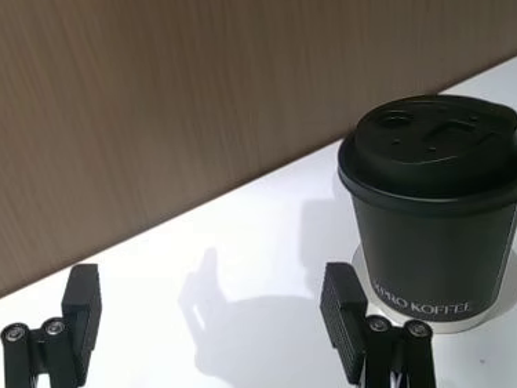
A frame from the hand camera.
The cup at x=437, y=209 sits 0.22 metres from the camera.
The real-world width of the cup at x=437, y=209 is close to 0.09 metres.
